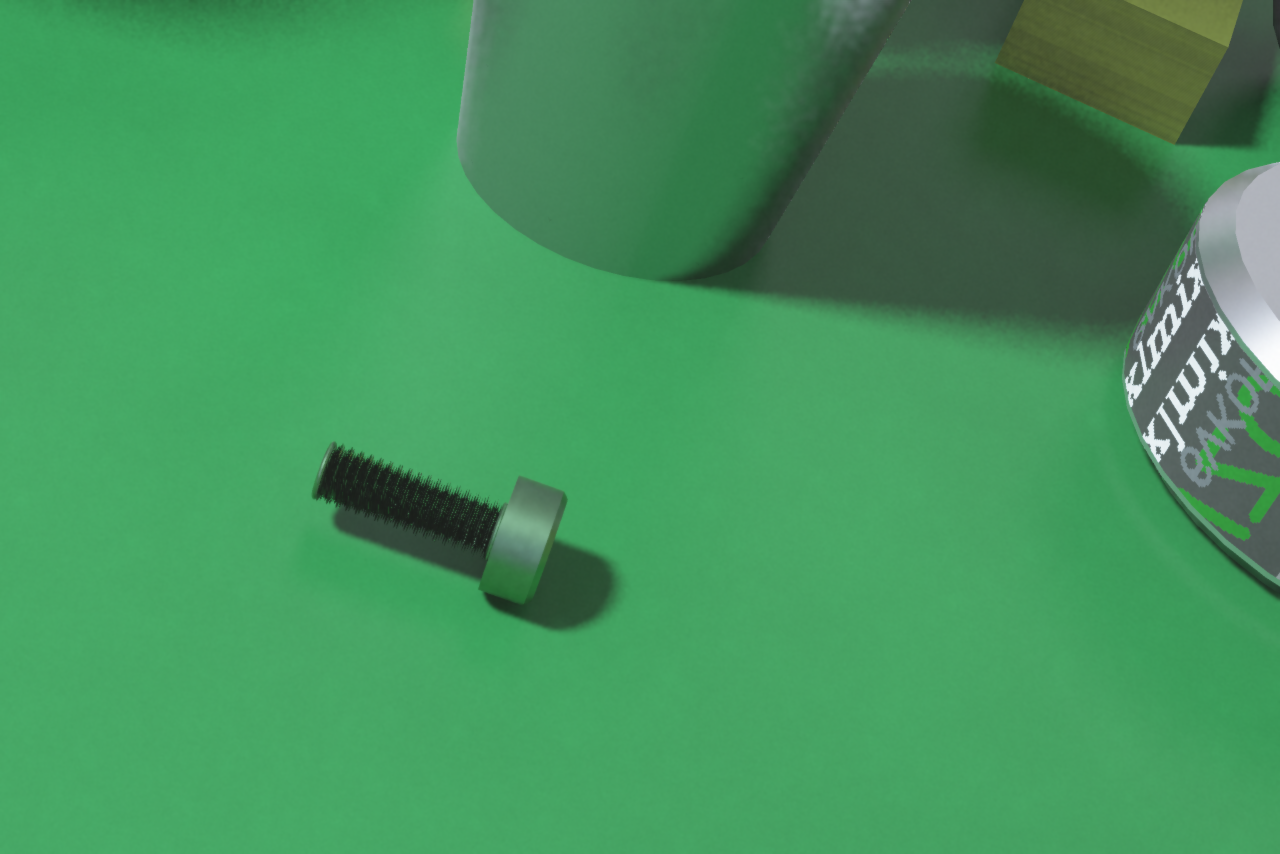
Find the distance between the bolt seen at 467,522 and the camera. [meters] Tell me briefly.
Answer: It's 0.263 metres away.
Determine the distance from the spot at pixel 62,618 to the bolt seen at 467,522. [meters] Tell me briefly.
Answer: 0.050 metres
Which is at a greater distance from the camera, the spot at pixel 62,618 or the spot at pixel 866,10? Tell me briefly.
Answer: I think the spot at pixel 866,10.
Tell me: the spot at pixel 860,101 or the spot at pixel 583,151, which is nearer the camera? Tell me briefly.
Answer: The spot at pixel 583,151, I think.
How far from the camera would you say the spot at pixel 1253,262 is (meters)? Tell me briefly.
Answer: 0.312 metres or so.
What depth would a depth sensor at the camera report for the spot at pixel 1241,473 (meters)? Tell me briefly.
Answer: 0.307 metres, roughly.
